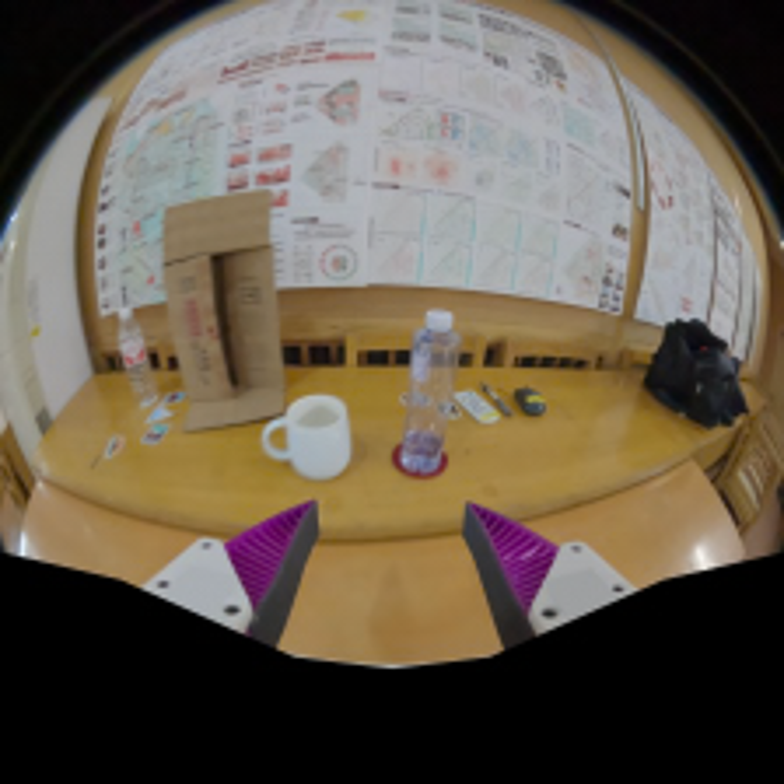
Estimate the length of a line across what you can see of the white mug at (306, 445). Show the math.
Physical size ≈ 11.5 cm
Edge pixels: (306, 397), (306, 477)
Size in the image = 477 - 397 = 80 px
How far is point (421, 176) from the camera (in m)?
0.562
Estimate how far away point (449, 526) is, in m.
0.393
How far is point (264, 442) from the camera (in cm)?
39.6
